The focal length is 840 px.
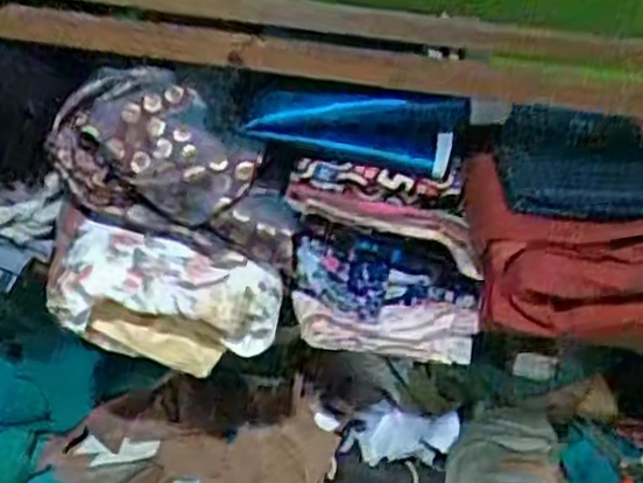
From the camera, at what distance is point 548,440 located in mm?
995

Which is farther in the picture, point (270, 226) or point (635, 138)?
point (635, 138)

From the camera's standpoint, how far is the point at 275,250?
76.8cm

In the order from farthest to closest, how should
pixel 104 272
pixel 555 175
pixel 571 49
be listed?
pixel 571 49
pixel 555 175
pixel 104 272

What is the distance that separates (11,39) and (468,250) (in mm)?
451

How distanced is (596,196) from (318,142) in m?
0.309

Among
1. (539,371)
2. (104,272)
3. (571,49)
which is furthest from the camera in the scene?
(539,371)

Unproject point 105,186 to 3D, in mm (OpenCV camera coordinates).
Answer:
(-189, -48, 735)

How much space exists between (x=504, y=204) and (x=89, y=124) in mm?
386

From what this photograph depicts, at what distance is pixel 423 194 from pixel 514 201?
113mm

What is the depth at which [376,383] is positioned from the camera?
3.558 ft

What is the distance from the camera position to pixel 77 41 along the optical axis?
740 millimetres

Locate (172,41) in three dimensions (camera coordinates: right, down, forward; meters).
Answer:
(-0.128, -0.172, 0.722)

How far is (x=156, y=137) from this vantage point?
2.399 ft

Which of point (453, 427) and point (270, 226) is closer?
point (270, 226)

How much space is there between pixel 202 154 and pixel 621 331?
1.374 ft

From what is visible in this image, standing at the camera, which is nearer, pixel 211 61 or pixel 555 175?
pixel 211 61

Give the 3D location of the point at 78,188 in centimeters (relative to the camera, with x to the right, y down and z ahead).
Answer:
(-21.6, -4.7, 74.7)

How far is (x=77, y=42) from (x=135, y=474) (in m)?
0.470

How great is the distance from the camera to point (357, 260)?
2.583 feet

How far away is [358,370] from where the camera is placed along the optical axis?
1071 mm

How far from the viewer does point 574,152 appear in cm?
83.5

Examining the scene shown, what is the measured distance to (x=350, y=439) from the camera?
986 millimetres
